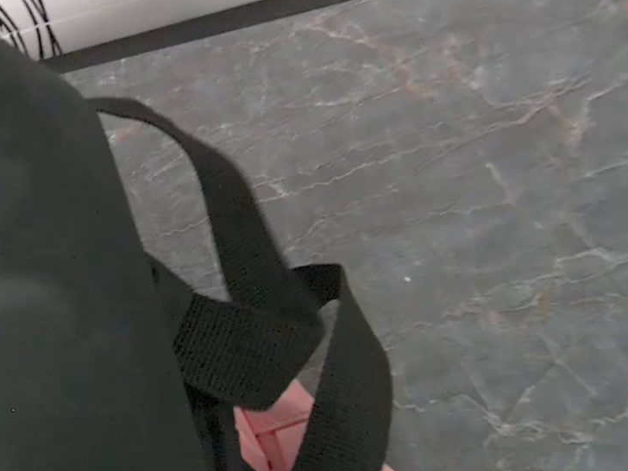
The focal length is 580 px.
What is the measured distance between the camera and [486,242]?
0.918ft

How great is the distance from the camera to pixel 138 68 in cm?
35.4

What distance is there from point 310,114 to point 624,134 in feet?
0.459

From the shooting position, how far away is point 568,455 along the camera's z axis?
24.1cm

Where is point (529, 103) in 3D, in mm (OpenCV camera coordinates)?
(96, -57, 305)

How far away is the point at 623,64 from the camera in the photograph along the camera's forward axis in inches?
12.06

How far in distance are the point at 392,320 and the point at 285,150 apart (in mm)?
102

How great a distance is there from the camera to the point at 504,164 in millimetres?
294

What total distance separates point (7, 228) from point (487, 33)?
11.13 inches

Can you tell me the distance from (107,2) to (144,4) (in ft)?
0.094

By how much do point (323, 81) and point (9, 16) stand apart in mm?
260

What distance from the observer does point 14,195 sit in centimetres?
10.2

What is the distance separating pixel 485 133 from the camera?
302 mm

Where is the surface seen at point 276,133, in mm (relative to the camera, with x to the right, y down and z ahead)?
(-23, -51, 318)

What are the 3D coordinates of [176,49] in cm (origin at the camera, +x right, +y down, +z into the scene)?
(-8.8, -10.8, 35.5)

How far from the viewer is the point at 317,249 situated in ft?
0.944

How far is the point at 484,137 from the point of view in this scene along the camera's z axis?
0.988 ft
